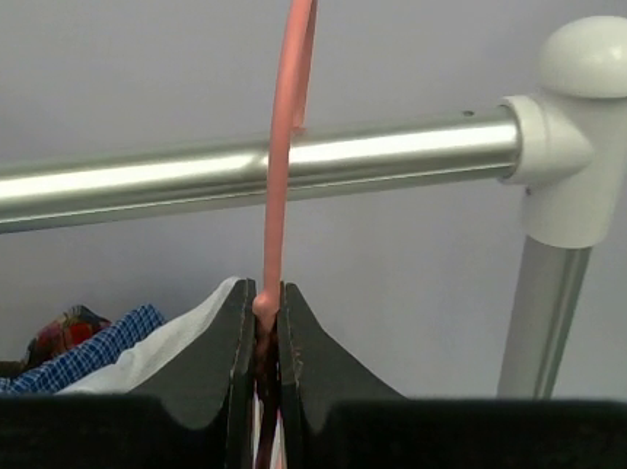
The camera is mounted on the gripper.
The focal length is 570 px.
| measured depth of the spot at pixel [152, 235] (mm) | 412 |
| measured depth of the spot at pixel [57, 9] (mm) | 316 |
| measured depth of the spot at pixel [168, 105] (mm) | 357 |
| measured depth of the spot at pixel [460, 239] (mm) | 444 |
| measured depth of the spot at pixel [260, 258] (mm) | 433 |
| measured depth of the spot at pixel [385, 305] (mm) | 475 |
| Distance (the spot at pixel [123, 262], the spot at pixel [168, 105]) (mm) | 134 |
